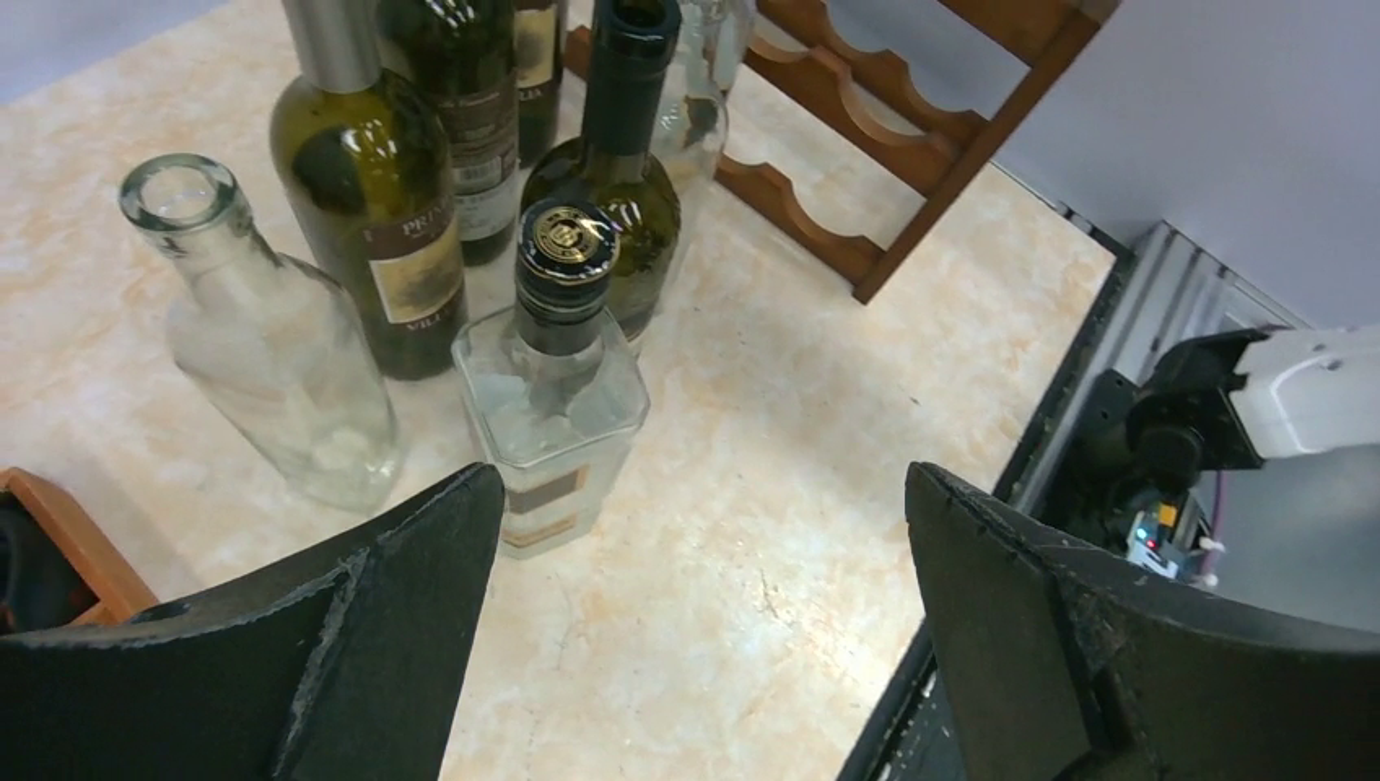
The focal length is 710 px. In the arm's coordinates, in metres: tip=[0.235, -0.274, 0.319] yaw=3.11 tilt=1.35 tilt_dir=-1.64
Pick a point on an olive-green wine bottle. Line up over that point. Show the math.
Olive-green wine bottle: pixel (357, 137)
Where the gripper would land: (605, 656)
Offset right in the picture ~ -0.126 m
Offset up in the picture ~ 0.168 m
Picture right, in the arm's axes = (cos(yaw), sin(yaw)) = (cos(3.11), sin(3.11)) = (-1.000, 0.032)
Picture up, in the arm's axes = (-sin(yaw), cos(yaw)) = (-0.032, -1.000)
Move = offset right * picture right + offset up * picture up = -0.126 * (-1.000, 0.032) + 0.168 * (-0.032, -1.000) = (0.121, -0.172) m
New position = tip + move = (0.235, -0.274) + (0.121, -0.172) = (0.356, -0.446) m
Length of the move = sqrt(0.121**2 + (-0.172)**2) = 0.210 m
Lined up before the move (within 0.02 m)? 0.210 >= 0.02, so no
